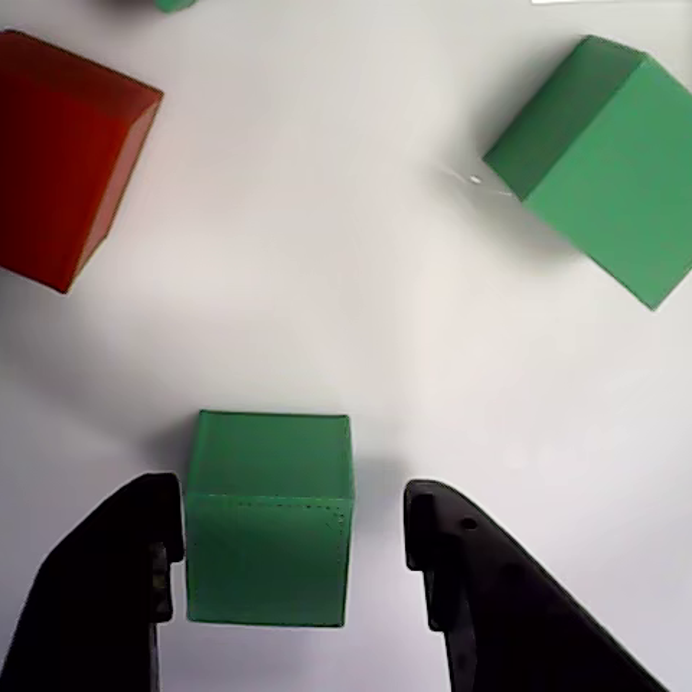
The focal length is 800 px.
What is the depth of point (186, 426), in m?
0.108
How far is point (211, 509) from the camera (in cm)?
9.6
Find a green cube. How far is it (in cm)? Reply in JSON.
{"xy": [268, 519], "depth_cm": 9.6}
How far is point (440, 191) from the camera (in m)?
0.095
